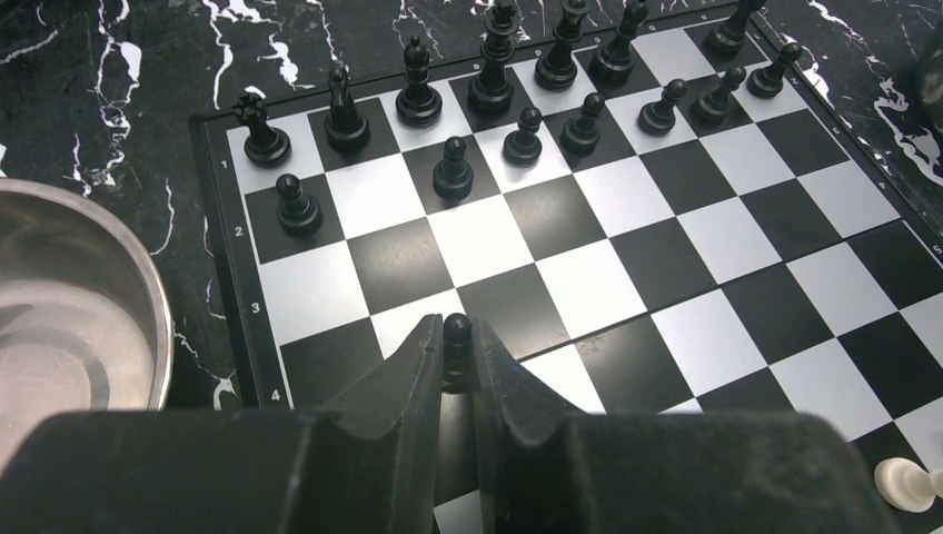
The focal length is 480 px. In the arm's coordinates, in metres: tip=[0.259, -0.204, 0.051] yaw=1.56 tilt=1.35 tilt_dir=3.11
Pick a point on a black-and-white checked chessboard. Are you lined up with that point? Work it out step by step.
Black-and-white checked chessboard: pixel (698, 272)
Where the gripper would land if lowered vertically: (455, 328)
Error right in the picture ≈ 0.095 m
Error up in the picture ≈ 0.031 m
Picture right, in the arm's axes = (cos(yaw), sin(yaw)) = (cos(1.56), sin(1.56)) = (0.011, 1.000)
Picture up, in the arm's axes = (-sin(yaw), cos(yaw)) = (-1.000, 0.011)
Move = error right × picture right + error up × picture up = 0.095 × (0.011, 1.000) + 0.031 × (-1.000, 0.011) = (-0.030, 0.095) m
New position = tip + move = (0.259, -0.204) + (-0.030, 0.095) = (0.229, -0.109) m
Distance to move = √((-0.030)² + 0.095²) = 0.100 m
Lined up (within 0.02 m)? 0.100 ≥ 0.02, so no
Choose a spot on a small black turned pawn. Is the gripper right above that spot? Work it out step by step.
Small black turned pawn: pixel (522, 141)
Where the gripper would land if lowered vertically: (455, 328)
Error right in the picture ≈ 0.026 m
Error up in the picture ≈ 0.081 m
Picture right, in the arm's axes = (cos(yaw), sin(yaw)) = (cos(1.56), sin(1.56)) = (0.011, 1.000)
Picture up, in the arm's axes = (-sin(yaw), cos(yaw)) = (-1.000, 0.011)
Move = error right × picture right + error up × picture up = 0.026 × (0.011, 1.000) + 0.081 × (-1.000, 0.011) = (-0.081, 0.027) m
New position = tip + move = (0.259, -0.204) + (-0.081, 0.027) = (0.178, -0.177) m
Distance to move = √((-0.081)² + 0.027²) = 0.085 m
Lined up (within 0.02 m)? 0.085 ≥ 0.02, so no
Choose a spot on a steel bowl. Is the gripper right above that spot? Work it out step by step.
Steel bowl: pixel (87, 325)
Where the gripper would land if lowered vertically: (455, 328)
Error right in the picture ≈ -0.132 m
Error up in the picture ≈ 0.009 m
Picture right, in the arm's axes = (cos(yaw), sin(yaw)) = (cos(1.56), sin(1.56)) = (0.011, 1.000)
Picture up, in the arm's axes = (-sin(yaw), cos(yaw)) = (-1.000, 0.011)
Move = error right × picture right + error up × picture up = -0.132 × (0.011, 1.000) + 0.009 × (-1.000, 0.011) = (-0.010, -0.132) m
New position = tip + move = (0.259, -0.204) + (-0.010, -0.132) = (0.249, -0.336) m
Distance to move = √((-0.010)² + (-0.132)²) = 0.132 m
Lined up (within 0.02 m)? 0.132 ≥ 0.02, so no
